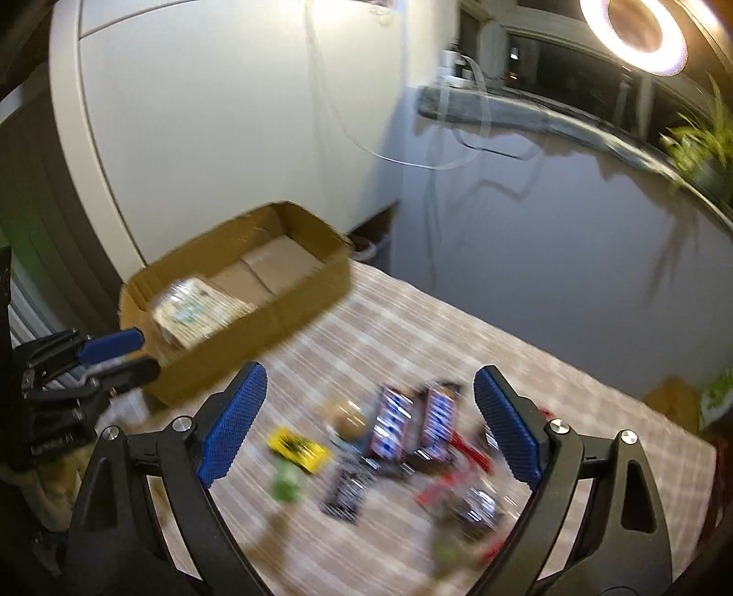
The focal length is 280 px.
From the look of it, the spot at 422,349 is 267 mm from the camera.
The vector from the spot at 599,296 to the spot at 186,272 has a length of 809 mm.
Ranking the spot at 359,315 and the spot at 599,296 by depth, the farther comes out as the spot at 599,296.
The estimated depth of the spot at 320,345 from the camera is 274 mm.
Comparing the spot at 186,272 and the spot at 605,366, the more distant object is the spot at 605,366.
From the lens, the spot at 283,138 is about 392 mm away.
